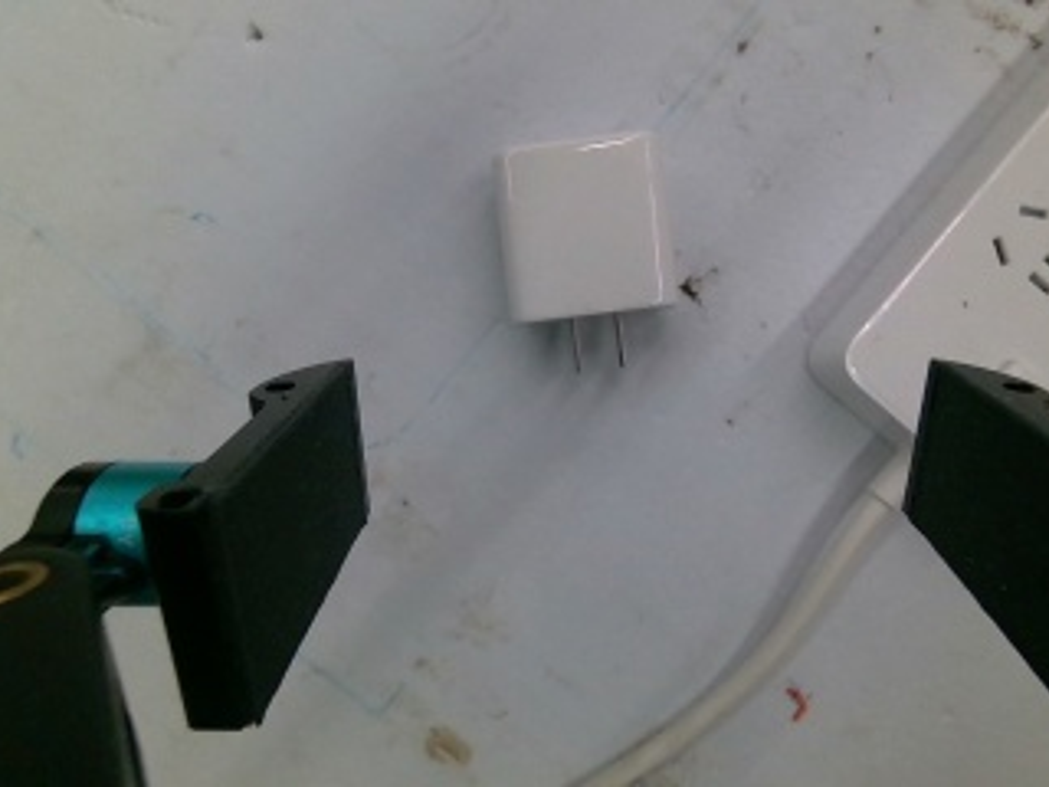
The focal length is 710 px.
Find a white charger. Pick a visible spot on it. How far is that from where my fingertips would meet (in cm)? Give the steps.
Where the fingertips would meet: at (637, 406), depth: about 11.2 cm
White charger: at (585, 237), depth: about 18.9 cm
Ahead = object depth - fingertip depth = 18.9 - 11.2 = 7.7 cm
Right of the fingertips: about -0.7 cm
Down from the fingertips: about -4.3 cm
Total distance = sqrt(ahead^2 + right^2 + down^2) = sqrt(7.7^2 + (-0.7)^2 + (-4.3)^2) = 8.8 cm
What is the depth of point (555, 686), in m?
0.222
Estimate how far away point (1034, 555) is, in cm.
8.3
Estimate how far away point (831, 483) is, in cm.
22.1
